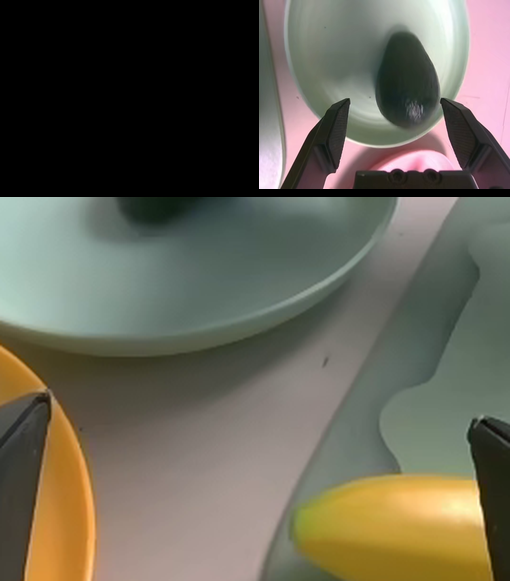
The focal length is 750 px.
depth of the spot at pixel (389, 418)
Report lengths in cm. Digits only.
25
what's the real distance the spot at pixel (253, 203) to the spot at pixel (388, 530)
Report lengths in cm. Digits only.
18
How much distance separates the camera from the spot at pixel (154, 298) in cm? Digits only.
28
